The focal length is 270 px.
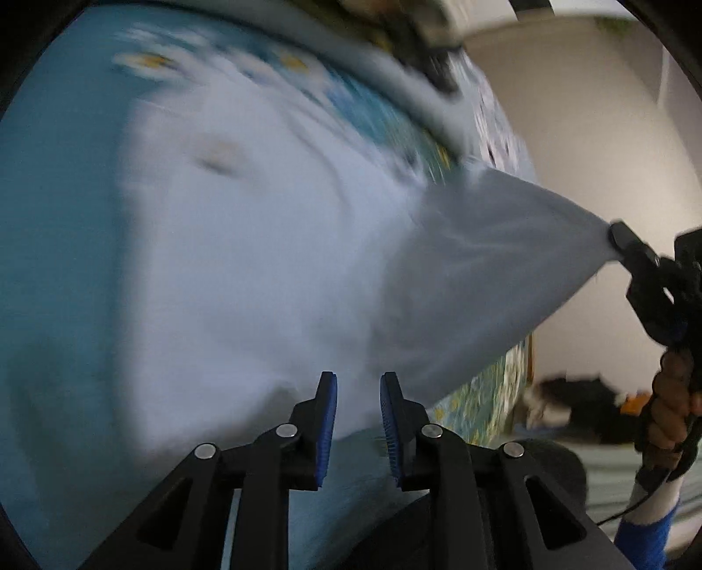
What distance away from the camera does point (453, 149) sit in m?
0.38

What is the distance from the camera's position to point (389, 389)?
107 mm

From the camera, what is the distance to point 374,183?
8.67 inches

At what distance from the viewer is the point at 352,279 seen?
195 millimetres

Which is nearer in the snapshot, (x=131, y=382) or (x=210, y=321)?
(x=131, y=382)

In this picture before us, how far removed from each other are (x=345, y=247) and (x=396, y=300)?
0.06 meters

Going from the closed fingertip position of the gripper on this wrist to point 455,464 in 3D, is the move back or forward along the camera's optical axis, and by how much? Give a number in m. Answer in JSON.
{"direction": "back", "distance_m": 0.067}

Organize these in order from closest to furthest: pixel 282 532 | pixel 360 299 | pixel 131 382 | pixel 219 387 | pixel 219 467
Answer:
1. pixel 282 532
2. pixel 219 467
3. pixel 131 382
4. pixel 219 387
5. pixel 360 299

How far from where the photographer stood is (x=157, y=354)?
0.10 metres

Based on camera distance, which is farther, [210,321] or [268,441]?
[210,321]

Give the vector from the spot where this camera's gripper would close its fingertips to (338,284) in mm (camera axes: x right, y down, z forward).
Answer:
(-11, -48, 54)

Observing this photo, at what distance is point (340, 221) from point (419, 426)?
0.488ft

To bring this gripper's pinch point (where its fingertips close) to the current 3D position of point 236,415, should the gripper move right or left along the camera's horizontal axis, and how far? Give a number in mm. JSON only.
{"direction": "left", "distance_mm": 62}

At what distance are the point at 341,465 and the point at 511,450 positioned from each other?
150 mm

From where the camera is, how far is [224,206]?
0.12 meters

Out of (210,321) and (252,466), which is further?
(210,321)

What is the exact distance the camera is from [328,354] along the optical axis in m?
0.17

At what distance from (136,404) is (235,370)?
5.7cm

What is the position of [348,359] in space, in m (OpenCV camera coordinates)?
(-0.005, 0.038, 0.185)

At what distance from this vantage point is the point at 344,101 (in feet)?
0.65

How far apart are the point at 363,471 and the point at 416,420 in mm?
145

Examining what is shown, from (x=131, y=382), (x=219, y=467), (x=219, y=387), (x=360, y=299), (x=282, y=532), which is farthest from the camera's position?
(x=360, y=299)

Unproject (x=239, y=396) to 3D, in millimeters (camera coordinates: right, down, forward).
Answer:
(-60, 48, 126)

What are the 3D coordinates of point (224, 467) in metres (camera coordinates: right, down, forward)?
(-0.041, 0.051, 0.066)

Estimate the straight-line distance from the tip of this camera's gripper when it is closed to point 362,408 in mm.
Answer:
73

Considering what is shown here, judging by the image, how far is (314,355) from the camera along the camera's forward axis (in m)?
0.17

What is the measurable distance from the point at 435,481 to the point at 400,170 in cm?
27.5
